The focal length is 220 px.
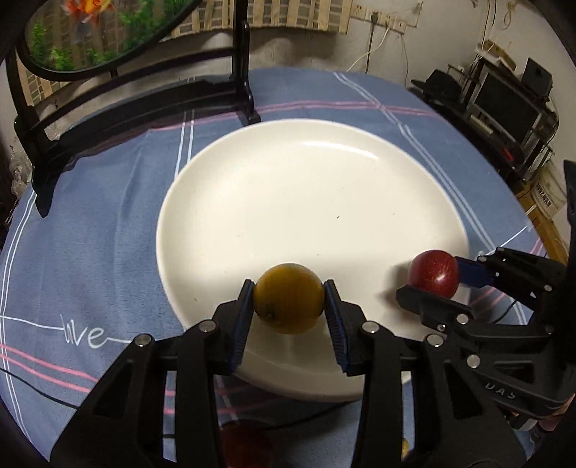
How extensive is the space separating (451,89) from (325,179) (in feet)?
3.67

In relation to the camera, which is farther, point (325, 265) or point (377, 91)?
point (377, 91)

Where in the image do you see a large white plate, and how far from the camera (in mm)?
[316,186], 204 mm

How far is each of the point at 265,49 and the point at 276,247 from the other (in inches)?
35.64

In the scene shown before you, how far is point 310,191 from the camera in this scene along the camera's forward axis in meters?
0.20

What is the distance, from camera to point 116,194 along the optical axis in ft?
0.58

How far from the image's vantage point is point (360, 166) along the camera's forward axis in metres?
0.22

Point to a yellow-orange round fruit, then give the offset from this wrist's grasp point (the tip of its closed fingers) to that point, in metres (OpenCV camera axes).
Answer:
(288, 297), offset (0.001, -0.003, -0.031)

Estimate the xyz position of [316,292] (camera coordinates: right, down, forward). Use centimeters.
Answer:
(1.5, 3.2, 10.8)

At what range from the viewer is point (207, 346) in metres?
0.07

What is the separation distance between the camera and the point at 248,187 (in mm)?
193

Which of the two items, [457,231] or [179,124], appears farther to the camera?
[179,124]

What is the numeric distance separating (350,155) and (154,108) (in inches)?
10.24

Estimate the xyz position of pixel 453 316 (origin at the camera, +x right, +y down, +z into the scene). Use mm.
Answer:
(88, 47, 87)

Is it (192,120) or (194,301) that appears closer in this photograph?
(194,301)

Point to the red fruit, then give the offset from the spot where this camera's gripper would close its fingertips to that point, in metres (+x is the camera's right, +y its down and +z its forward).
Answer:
(434,272), offset (0.090, -0.008, -0.018)

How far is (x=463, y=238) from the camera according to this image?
0.496 ft

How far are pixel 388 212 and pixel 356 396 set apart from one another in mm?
162

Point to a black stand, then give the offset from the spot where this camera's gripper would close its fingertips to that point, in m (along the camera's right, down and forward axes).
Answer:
(240,71), offset (-0.062, -0.240, 0.102)

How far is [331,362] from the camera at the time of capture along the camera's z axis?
0.12 m

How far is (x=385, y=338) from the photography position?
68 mm
